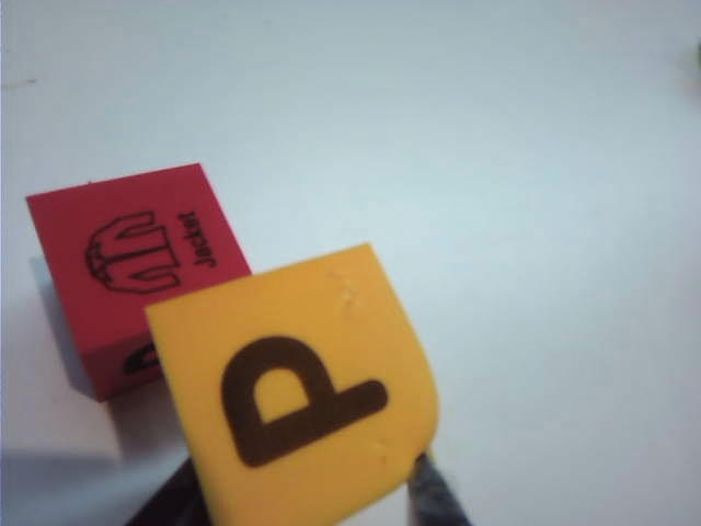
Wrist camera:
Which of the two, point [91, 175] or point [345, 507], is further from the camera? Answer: point [91, 175]
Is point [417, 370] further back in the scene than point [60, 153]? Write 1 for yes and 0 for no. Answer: 0
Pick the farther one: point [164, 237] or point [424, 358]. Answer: point [164, 237]
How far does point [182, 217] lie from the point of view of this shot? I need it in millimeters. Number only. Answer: 158
